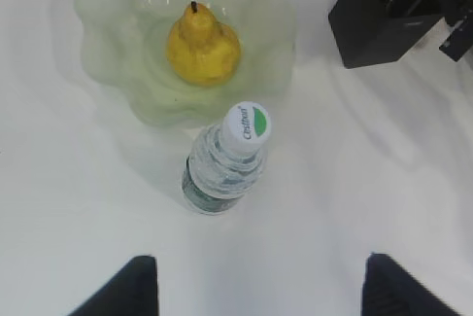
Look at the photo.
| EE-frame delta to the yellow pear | left by 5.2 cm, up by 0.7 cm, forward by 36.4 cm |
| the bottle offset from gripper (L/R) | left by 2.4 cm |
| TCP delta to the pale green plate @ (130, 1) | left by 13.3 cm, up by 5.0 cm, forward by 42.4 cm |
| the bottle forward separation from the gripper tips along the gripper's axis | 22.2 cm |
